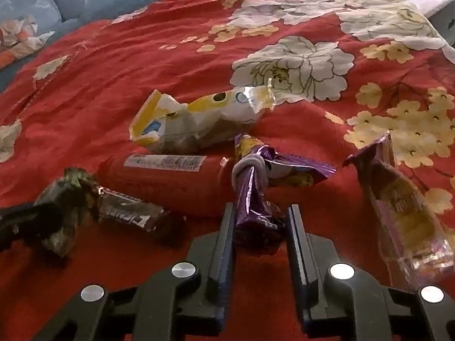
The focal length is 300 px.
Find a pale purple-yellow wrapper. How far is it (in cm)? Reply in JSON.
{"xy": [406, 215], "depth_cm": 12.2}
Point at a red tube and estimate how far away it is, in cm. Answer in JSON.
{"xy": [167, 173], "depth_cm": 15.2}
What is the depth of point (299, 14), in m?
0.36
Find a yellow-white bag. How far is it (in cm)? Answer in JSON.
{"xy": [201, 120], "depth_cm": 19.2}
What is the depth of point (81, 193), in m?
0.17
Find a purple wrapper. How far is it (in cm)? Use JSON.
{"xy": [252, 190], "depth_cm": 11.8}
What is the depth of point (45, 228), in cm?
14.8
